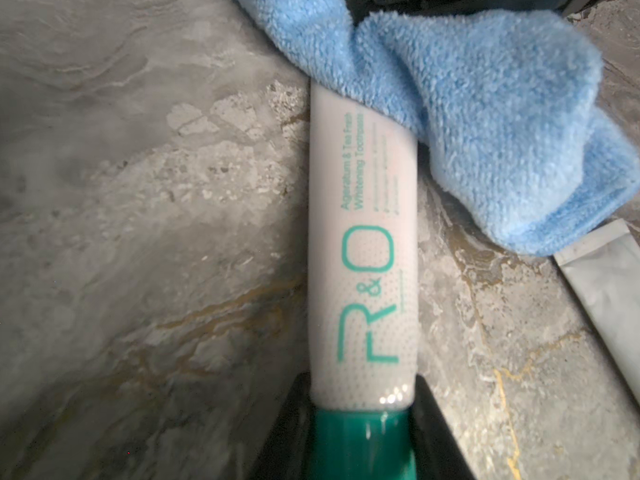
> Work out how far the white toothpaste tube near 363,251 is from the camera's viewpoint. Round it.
Estimated at 9 centimetres.
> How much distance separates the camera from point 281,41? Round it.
Somewhere near 13 centimetres.
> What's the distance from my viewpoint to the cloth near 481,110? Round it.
Roughly 10 centimetres from the viewpoint.
